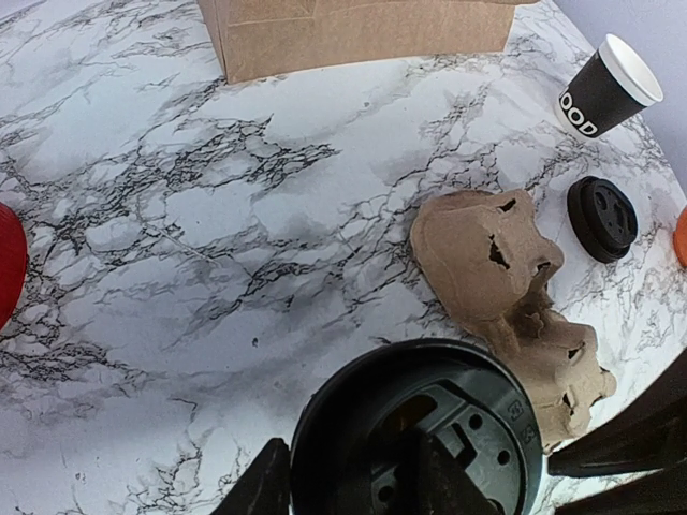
Tell me how far into the scene the surface at (556,151) sits, measured from the camera.
Options: 206.6 cm | 59.9 cm | 111.3 cm | 32.3 cm
Answer:
32.3 cm
Tell me if the surface at (134,305) is nearer to the camera than 30 cm.
Options: No | Yes
Answer:
Yes
Estimate how far from the lens the surface at (72,319) is.
Options: 8.6 cm | 17.5 cm
Answer:
17.5 cm
How much distance separates the camera from the surface at (152,82)?
Options: 2.3 cm | 23.3 cm | 10.8 cm | 5.0 cm
Answer:
23.3 cm
